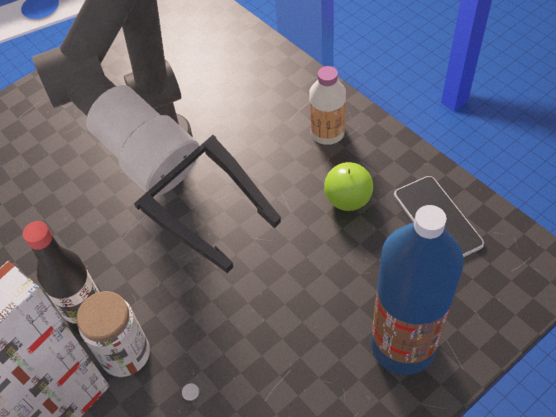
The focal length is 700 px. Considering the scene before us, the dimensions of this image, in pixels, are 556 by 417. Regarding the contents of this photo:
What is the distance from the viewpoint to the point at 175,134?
770 millimetres

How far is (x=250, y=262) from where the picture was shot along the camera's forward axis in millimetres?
1053

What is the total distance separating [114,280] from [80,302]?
0.406 feet

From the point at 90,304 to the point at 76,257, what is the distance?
66 mm

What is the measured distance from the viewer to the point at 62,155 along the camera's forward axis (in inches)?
47.03

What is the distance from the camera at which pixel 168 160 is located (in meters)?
0.762

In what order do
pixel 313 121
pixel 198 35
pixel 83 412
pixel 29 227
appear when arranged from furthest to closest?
pixel 198 35 → pixel 313 121 → pixel 83 412 → pixel 29 227

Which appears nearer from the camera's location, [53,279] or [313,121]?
[53,279]

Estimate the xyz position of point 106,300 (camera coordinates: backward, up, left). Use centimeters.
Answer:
(-88.5, -11.7, 21.8)

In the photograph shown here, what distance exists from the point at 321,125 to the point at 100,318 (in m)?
0.480

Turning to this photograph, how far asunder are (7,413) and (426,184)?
26.81 inches

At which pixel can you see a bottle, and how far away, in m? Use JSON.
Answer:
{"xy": [59, 272], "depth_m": 0.873}

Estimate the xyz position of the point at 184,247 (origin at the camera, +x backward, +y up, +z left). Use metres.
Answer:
(-1.075, -0.060, 0.144)

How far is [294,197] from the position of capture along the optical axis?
1.117 m

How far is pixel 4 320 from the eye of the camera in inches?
27.54

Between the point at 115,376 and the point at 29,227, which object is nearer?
the point at 29,227

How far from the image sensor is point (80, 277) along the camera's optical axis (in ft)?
2.955

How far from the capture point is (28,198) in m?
1.147
